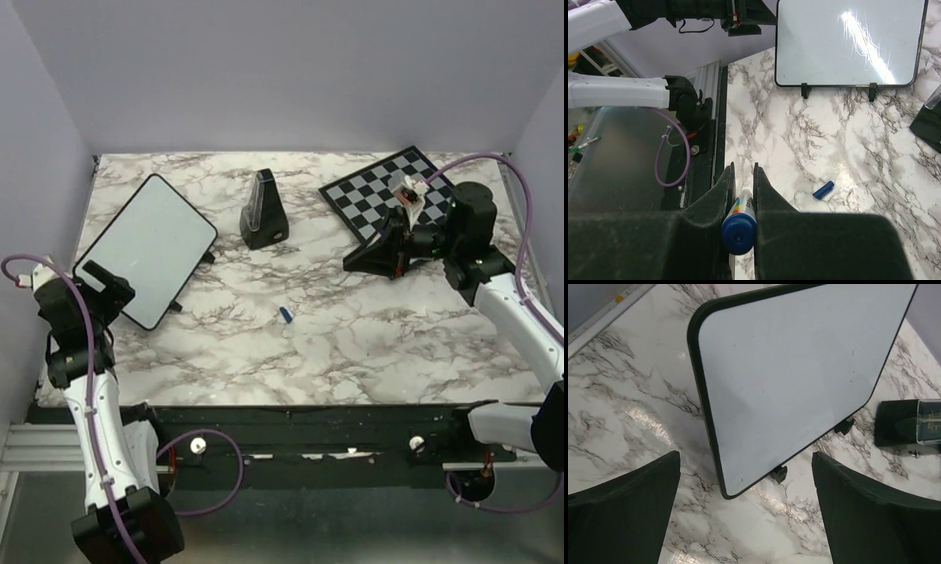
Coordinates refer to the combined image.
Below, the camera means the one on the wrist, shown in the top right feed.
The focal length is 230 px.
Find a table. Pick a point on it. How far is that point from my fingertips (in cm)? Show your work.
Where the fingertips would meet: at (746, 171), depth ≈ 14.9 cm
Table: at (801, 151), depth ≈ 47.1 cm
Ahead = object depth - fingertip depth = 47.1 - 14.9 = 32.2 cm
Right of the fingertips ≈ 9.9 cm
Down from the fingertips ≈ 0.2 cm
Distance = √(ahead² + right² + down²) = √(32.2² + 9.9² + 0.2²) = 33.7 cm
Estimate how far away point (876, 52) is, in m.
0.45
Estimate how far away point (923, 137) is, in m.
0.39
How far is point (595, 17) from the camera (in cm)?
37.7
